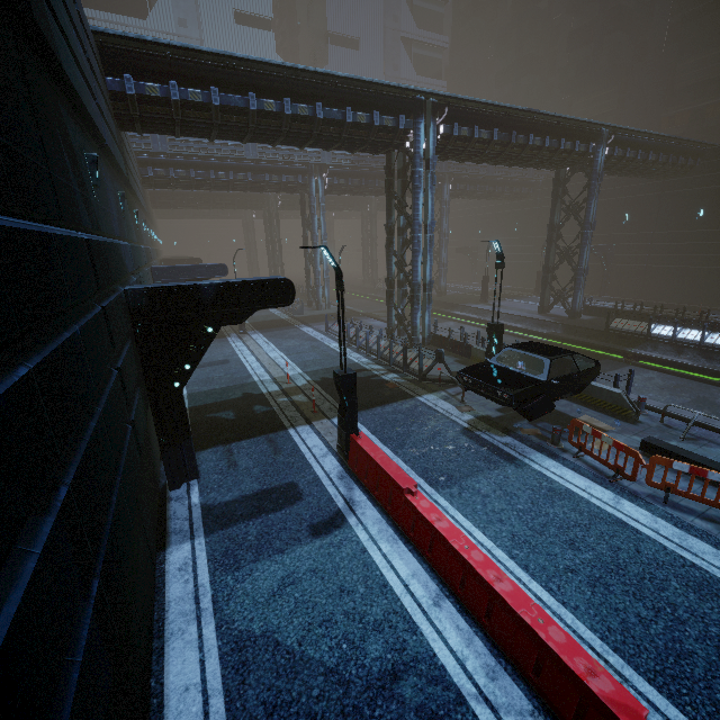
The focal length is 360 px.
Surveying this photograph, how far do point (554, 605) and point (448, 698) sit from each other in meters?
2.33

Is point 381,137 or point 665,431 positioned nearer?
point 665,431

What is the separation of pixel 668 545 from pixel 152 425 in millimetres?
12069

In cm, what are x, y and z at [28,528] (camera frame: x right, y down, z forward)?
(-206, 105, 224)

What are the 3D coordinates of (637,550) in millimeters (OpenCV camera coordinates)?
(5221, 3590, 6777)

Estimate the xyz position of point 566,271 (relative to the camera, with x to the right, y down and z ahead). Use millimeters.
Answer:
(22615, -9675, 39438)

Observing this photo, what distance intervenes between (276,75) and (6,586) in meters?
16.8

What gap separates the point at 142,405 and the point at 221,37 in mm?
57007

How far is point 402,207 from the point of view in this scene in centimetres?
1898

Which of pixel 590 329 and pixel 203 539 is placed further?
pixel 590 329

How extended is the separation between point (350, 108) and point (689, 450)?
17001 millimetres

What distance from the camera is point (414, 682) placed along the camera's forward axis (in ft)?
15.9

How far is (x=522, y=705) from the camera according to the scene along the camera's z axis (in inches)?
181

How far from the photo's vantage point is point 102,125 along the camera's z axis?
30.5ft

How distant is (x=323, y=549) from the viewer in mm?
7035

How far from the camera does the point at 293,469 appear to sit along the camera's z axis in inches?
377

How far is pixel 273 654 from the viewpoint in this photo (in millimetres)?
5250

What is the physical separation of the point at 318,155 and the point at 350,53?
3583 cm

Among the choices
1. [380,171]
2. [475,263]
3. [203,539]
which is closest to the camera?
[203,539]

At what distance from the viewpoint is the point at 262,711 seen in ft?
15.1

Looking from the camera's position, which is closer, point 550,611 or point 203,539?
point 550,611

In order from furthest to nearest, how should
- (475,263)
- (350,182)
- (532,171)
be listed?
(475,263), (532,171), (350,182)

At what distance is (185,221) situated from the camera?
3017 inches
